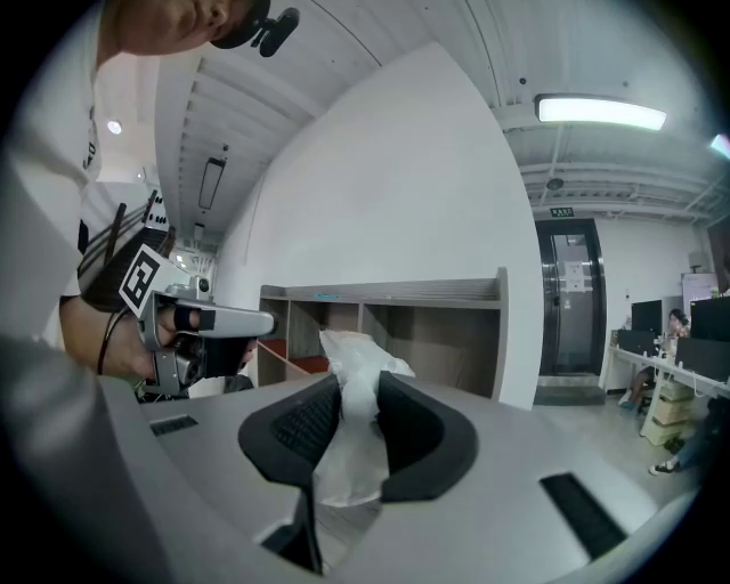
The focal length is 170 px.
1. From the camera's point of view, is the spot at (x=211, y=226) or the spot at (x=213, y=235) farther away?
The spot at (x=213, y=235).
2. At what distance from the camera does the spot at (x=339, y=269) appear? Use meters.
0.616m.
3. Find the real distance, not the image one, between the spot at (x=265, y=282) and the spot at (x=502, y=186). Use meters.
1.265m.
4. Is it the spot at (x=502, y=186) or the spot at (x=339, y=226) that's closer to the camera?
The spot at (x=502, y=186).
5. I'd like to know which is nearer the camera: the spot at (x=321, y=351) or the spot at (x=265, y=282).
The spot at (x=321, y=351).
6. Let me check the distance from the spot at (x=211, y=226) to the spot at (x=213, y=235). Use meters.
0.628m.
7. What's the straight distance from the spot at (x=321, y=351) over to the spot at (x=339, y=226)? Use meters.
0.486m.
